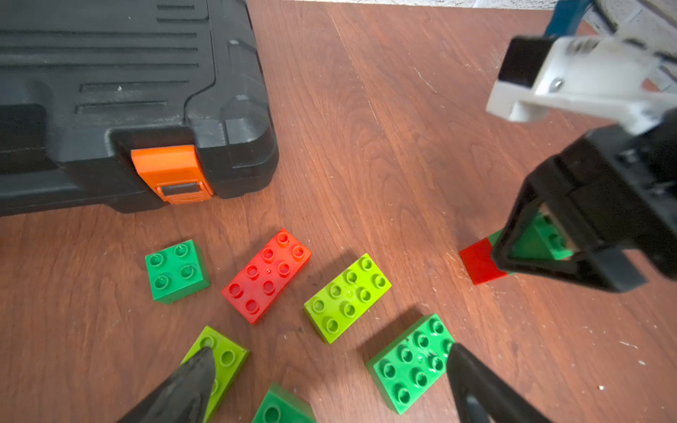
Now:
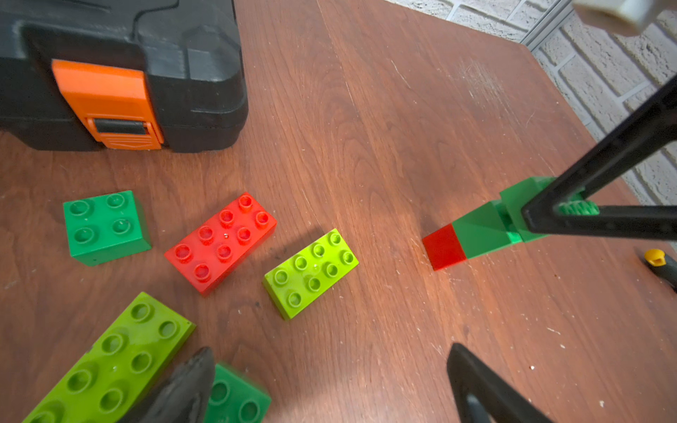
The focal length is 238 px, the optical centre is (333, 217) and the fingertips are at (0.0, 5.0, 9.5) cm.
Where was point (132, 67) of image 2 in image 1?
[185, 143]
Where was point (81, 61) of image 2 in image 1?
[150, 147]
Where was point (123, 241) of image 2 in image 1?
[190, 283]
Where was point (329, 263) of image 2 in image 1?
[362, 288]
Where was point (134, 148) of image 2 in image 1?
[191, 201]
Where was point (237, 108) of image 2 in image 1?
[269, 158]
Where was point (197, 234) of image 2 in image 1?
[245, 273]
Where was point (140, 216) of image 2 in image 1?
[200, 260]
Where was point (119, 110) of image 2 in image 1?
[178, 178]
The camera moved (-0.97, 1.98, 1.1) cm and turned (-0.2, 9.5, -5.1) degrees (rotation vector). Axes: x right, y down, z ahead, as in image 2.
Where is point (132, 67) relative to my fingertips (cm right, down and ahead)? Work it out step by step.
Match in image 1: (185, 143)
Lens distortion: small
Without the rotation = (185, 143) rotated by (0.2, -9.5, 5.1) degrees = (132, 116)
Shift in y = 116 - 67 = 49 px
Pixels from centre = 116 - 217 = -101 px
Depth = (focal length * move down - pixels from centre * move ahead) / shift = (238 * 1.98 - (-101) * 1.1) / 49 = (471.24 - (-111.1)) / 49 = 582.34 / 49 = 11.9 cm
Right of the camera: about -10.1 cm
Down from the camera: about -7.1 cm
Offset = (right, down, depth) - fingertips = (-10.1, -7.1, 11.9) - (0.0, 5.0, 9.5) = (-10.1, -12.1, 2.4) cm
If I closed now, would that point be between the fingertips? no
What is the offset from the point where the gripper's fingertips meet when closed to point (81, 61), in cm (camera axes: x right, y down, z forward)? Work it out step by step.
Match in image 1: (150, 147)
Lens distortion: small
Without the rotation = (150, 147) rotated by (0.2, -9.5, 5.1) degrees = (86, 114)
Shift in y = 114 - 61 = 53 px
Pixels from centre = 114 - 217 = -103 px
Depth = (focal length * move down - pixels from centre * move ahead) / shift = (238 * 1.98 - (-103) * 1.1) / 53 = (471.24 - (-113.3)) / 53 = 584.54 / 53 = 11.0 cm
Right of the camera: about -11.7 cm
Down from the camera: about -6.8 cm
Offset = (right, down, depth) - fingertips = (-11.7, -6.8, 11.0) - (0.0, 5.0, 9.5) = (-11.7, -11.8, 1.5) cm
If I closed now, would that point be between the fingertips? no
